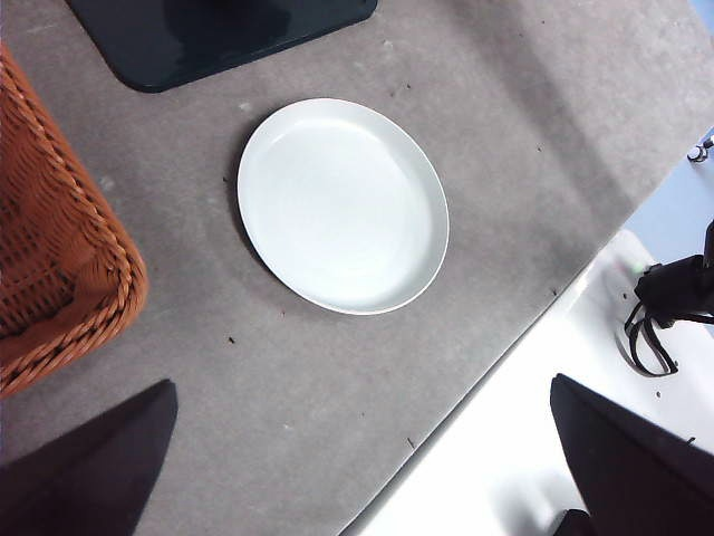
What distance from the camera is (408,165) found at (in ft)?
1.500

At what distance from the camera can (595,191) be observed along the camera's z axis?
578mm

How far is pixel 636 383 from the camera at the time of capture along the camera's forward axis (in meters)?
0.519

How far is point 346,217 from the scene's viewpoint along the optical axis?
421 millimetres

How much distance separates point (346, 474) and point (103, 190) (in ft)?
0.857

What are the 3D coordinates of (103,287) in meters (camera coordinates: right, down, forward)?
(-0.148, 0.011, 0.287)

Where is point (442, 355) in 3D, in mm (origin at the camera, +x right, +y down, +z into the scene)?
(65, 74, 429)

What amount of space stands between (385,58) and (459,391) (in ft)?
1.052

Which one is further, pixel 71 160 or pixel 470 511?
pixel 470 511

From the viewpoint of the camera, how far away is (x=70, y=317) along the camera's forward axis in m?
0.287

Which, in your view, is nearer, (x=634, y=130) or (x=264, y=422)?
(x=264, y=422)

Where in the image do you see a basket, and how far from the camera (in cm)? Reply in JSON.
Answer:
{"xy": [56, 256], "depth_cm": 31.0}

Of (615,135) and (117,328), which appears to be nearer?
(117,328)

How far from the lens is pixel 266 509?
337 mm

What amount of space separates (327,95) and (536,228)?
24.7 cm

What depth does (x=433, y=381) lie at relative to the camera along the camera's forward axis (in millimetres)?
419

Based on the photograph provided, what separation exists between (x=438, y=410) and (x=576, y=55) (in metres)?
0.486

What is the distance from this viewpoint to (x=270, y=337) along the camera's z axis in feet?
1.212
